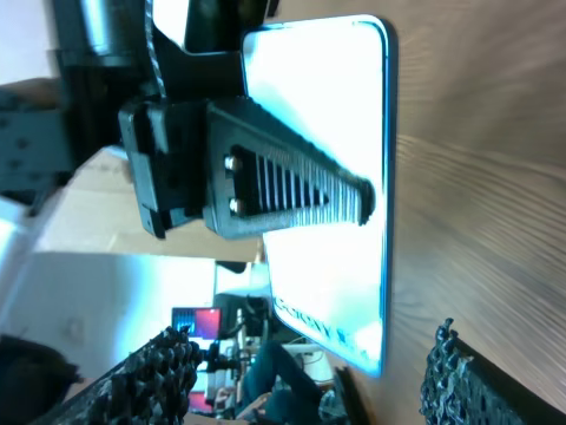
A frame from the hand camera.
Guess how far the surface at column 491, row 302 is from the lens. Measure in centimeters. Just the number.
27.6

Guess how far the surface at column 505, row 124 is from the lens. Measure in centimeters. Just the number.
27.6

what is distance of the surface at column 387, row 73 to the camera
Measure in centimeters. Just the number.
12.4

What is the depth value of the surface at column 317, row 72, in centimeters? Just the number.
14.4

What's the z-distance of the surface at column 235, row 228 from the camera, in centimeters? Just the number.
17.8

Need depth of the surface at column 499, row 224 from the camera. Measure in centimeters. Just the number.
27.4

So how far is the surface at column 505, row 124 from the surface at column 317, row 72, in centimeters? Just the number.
20.4

